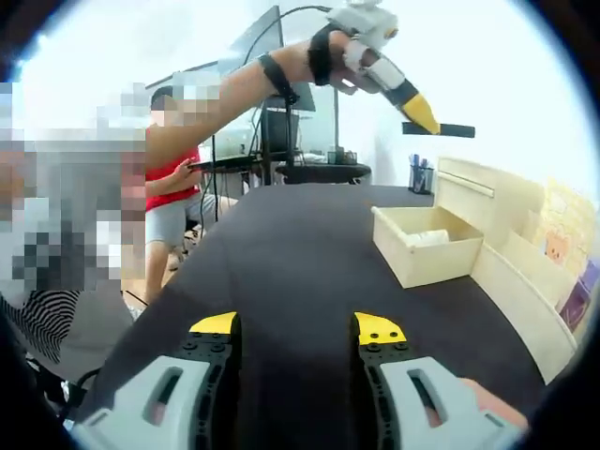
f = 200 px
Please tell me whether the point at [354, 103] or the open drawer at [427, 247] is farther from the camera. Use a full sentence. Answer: Of the pair the point at [354, 103] and the open drawer at [427, 247], the one farther out is the point at [354, 103].
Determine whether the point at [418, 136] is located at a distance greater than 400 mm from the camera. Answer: Yes.
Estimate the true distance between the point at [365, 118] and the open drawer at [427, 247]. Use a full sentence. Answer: In the real scene, the point at [365, 118] and the open drawer at [427, 247] are separated by 1439 mm, point to point.
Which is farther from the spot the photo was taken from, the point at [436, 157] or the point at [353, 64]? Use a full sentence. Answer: When the point at [436, 157] and the point at [353, 64] are compared by camera distance, the farther is the point at [436, 157].
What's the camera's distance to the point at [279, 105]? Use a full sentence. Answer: The point at [279, 105] appears at a camera distance of 952 mm.
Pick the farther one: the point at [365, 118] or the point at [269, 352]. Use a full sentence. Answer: Ranking the point at [365, 118] and the point at [269, 352] by depth, the farther comes out as the point at [365, 118].
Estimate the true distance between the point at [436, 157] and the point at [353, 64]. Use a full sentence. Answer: Going straight from the point at [436, 157] to the point at [353, 64] covers 630 mm.
